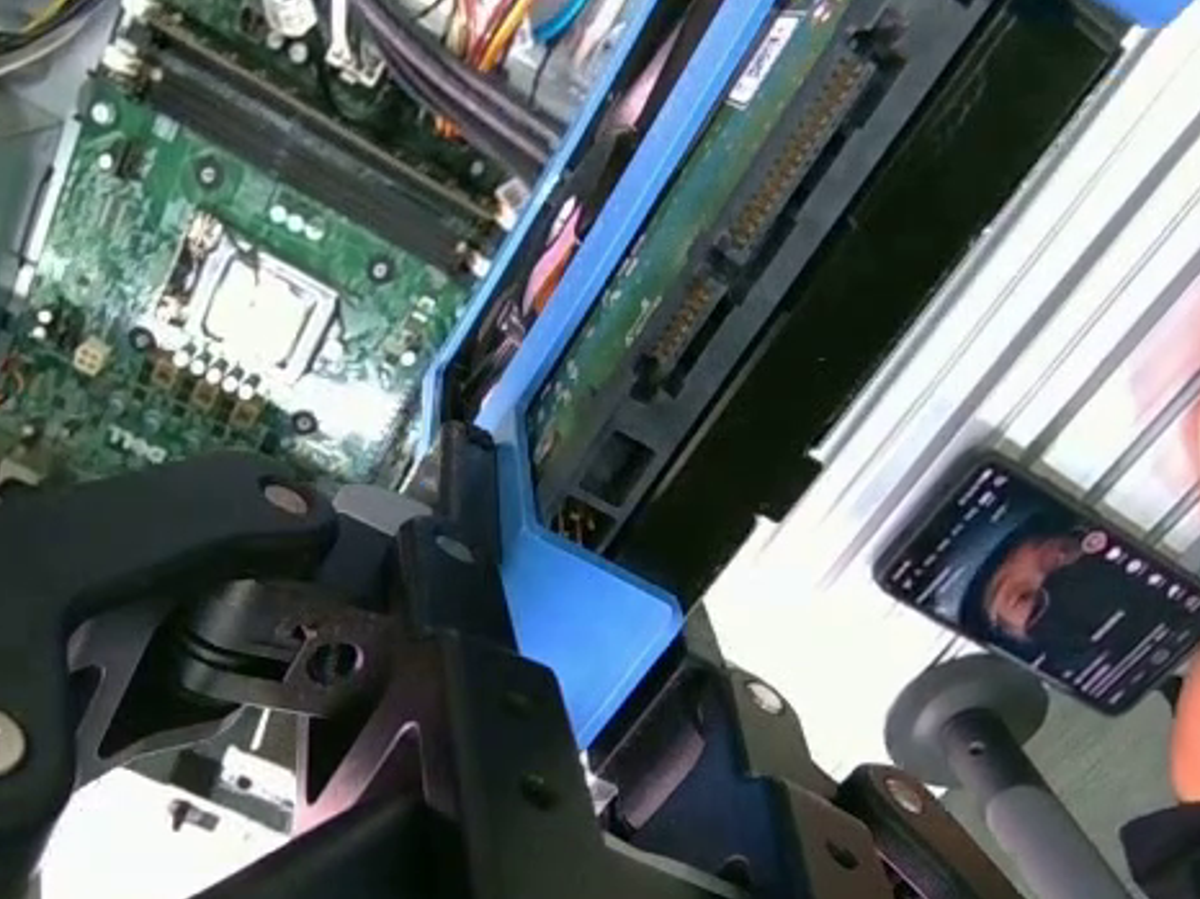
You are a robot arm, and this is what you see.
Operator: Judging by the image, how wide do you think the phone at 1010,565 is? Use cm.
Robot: It measures about 7.7 centimetres.
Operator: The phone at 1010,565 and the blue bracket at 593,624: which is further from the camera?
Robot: I think the phone.
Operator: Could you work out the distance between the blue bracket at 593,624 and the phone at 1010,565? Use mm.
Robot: Around 413 millimetres.
